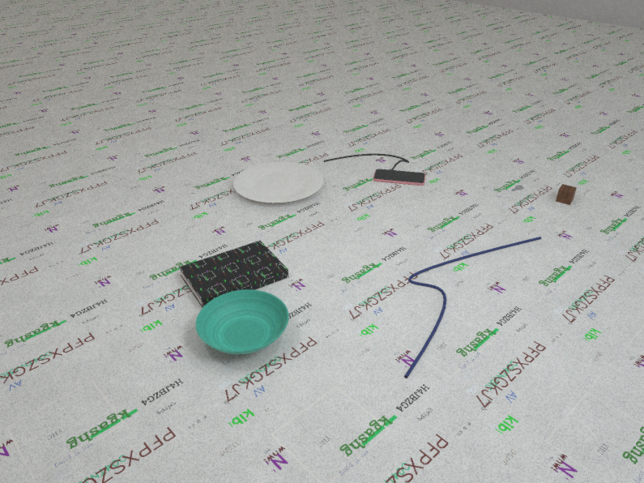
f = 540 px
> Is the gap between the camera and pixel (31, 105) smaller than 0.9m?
Nope
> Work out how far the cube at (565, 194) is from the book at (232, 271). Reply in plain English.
Straight line: 0.89m.
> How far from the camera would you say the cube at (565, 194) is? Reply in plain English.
About 1.41m from the camera.
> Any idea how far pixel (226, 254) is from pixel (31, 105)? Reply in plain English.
It's about 1.39m.
